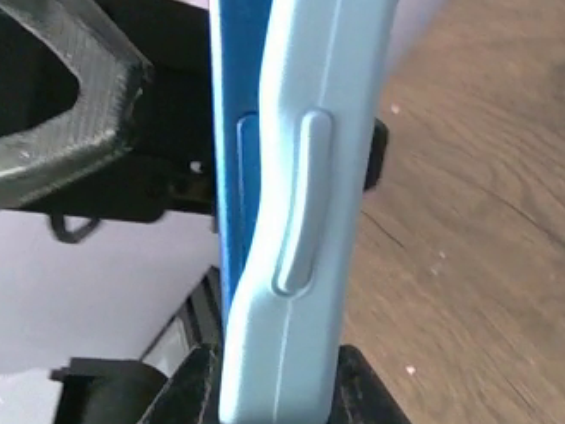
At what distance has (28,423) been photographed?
0.38 metres

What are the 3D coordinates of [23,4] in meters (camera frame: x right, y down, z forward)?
(-0.059, -0.047, 0.146)

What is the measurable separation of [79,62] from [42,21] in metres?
0.02

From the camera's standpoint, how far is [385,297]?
1.558 feet

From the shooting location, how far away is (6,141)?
0.493ft

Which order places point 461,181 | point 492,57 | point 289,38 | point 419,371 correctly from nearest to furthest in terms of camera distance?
point 289,38, point 419,371, point 461,181, point 492,57

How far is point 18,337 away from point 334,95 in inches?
28.74

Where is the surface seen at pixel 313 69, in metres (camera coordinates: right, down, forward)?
(0.003, -0.013, 0.061)

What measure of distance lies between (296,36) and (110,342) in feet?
2.40

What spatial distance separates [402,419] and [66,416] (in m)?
0.36

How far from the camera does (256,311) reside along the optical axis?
0.227ft

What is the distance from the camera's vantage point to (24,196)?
0.503 feet

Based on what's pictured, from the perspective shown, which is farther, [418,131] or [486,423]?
[418,131]

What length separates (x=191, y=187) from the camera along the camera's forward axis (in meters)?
0.21

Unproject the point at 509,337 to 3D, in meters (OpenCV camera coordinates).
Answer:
(0.122, 0.067, 0.373)

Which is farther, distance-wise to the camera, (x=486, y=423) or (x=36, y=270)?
(x=36, y=270)

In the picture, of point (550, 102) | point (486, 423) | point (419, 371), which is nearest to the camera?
point (486, 423)

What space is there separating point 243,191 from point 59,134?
0.224 feet

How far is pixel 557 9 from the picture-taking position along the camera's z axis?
19.11 inches

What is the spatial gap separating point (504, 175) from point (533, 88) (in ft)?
0.23

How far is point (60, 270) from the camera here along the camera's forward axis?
0.70 m

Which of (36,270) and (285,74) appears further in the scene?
(36,270)

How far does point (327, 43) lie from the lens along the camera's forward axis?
0.06 m
